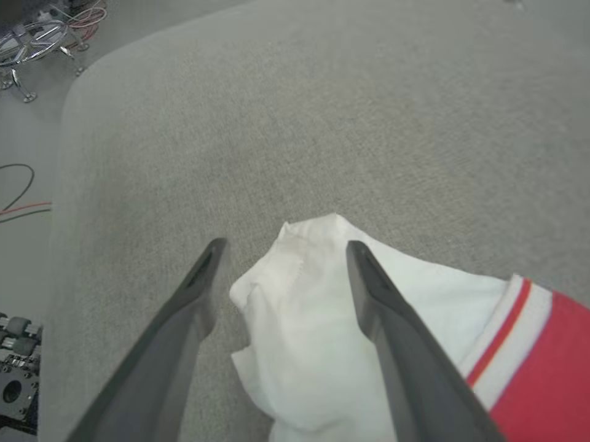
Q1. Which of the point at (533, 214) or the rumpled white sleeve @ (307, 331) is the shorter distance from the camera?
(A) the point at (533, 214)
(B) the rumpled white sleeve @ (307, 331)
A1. (B)

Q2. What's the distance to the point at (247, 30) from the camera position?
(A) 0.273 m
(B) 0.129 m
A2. (A)

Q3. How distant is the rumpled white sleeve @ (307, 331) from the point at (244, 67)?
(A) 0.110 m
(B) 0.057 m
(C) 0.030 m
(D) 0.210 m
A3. (D)

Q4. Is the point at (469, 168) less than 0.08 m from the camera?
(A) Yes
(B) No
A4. (B)

